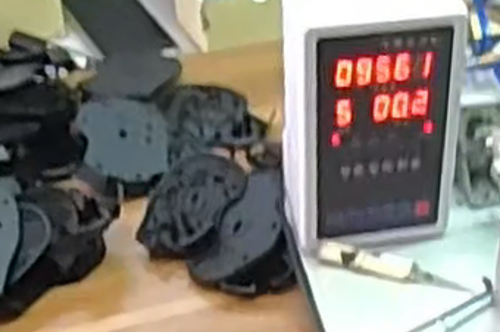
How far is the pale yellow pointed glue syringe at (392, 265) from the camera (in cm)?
69.7
